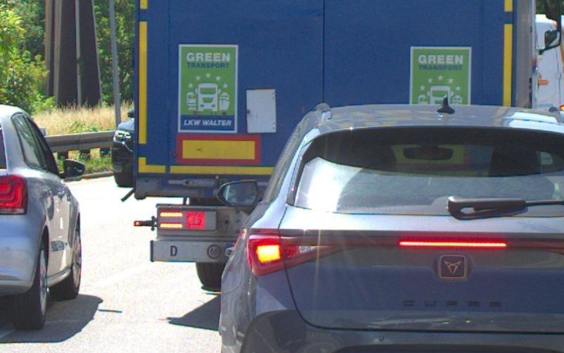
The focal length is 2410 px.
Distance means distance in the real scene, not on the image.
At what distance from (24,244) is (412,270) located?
642 cm

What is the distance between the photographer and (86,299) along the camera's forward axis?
17.5 m

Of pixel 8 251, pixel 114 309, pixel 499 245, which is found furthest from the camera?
pixel 114 309

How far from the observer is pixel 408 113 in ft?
30.9

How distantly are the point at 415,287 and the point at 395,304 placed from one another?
0.09m

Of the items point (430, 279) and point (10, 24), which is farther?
point (10, 24)

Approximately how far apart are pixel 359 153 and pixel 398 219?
0.55 m

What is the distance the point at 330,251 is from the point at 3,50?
40646 mm

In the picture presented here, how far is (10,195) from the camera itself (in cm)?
1474

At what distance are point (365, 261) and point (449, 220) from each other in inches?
13.2

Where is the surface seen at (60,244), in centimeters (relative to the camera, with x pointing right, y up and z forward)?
(-141, -43, 1535)

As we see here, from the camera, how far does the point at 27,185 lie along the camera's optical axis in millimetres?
14796

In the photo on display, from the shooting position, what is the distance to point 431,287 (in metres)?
8.62

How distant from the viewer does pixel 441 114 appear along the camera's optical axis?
377 inches

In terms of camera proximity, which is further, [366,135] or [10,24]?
[10,24]

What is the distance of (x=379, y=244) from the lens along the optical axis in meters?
8.59

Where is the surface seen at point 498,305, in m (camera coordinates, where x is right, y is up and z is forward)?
(0.77, -0.45, 8.58)

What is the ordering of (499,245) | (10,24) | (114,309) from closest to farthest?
1. (499,245)
2. (114,309)
3. (10,24)

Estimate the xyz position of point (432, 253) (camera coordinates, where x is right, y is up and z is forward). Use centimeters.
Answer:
(53, -27, 861)

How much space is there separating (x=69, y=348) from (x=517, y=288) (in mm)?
6175

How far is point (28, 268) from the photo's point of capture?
14.8 meters

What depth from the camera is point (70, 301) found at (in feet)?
55.5

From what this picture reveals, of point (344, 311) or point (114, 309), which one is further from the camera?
point (114, 309)
